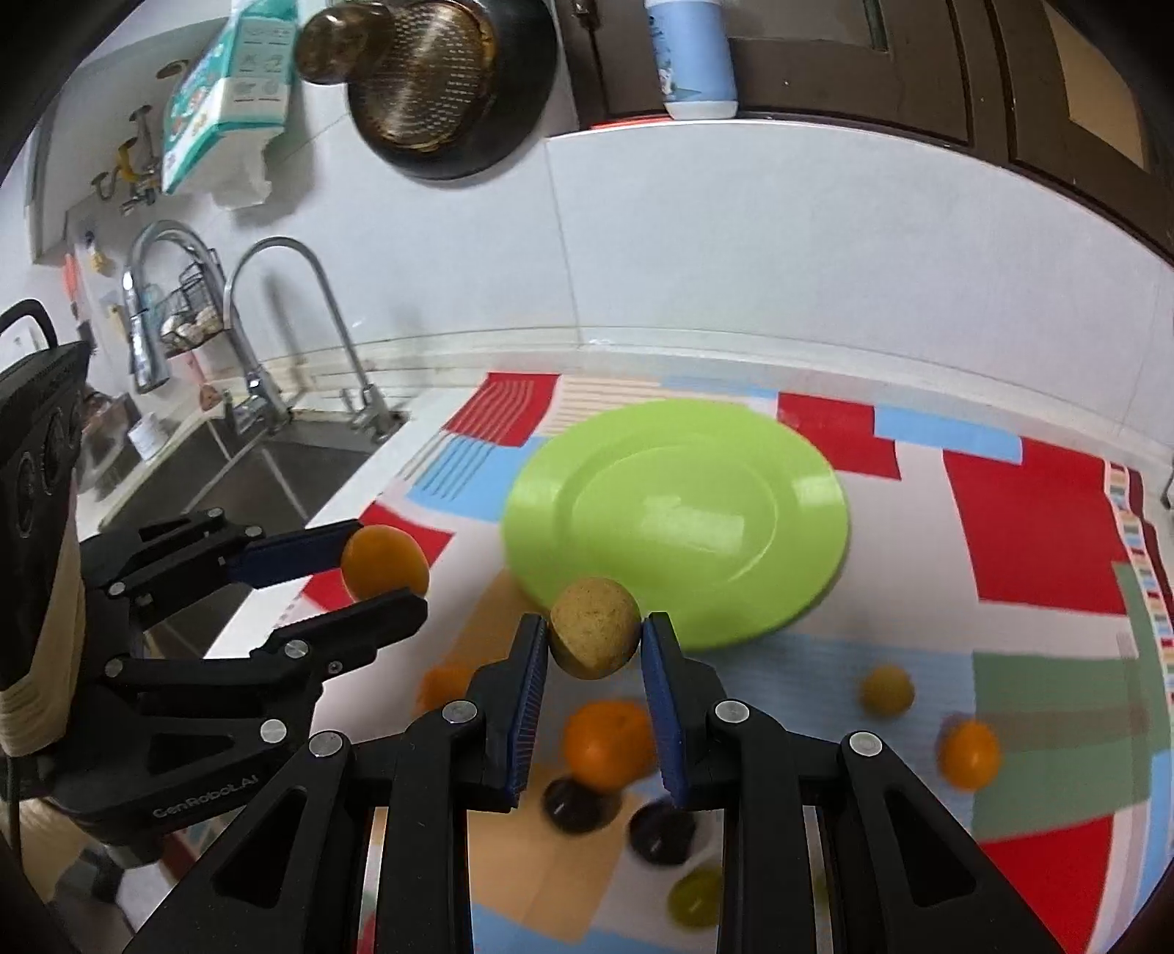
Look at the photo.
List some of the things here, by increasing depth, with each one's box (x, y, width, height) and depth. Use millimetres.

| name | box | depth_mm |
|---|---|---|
| dark purple fruit | [628, 799, 69, 68] | 137 |
| dark purple fruit | [543, 777, 78, 57] | 152 |
| green plate | [502, 399, 346, 251] | 278 |
| chrome faucet | [224, 236, 180, 206] | 446 |
| stainless steel sink | [103, 420, 272, 238] | 459 |

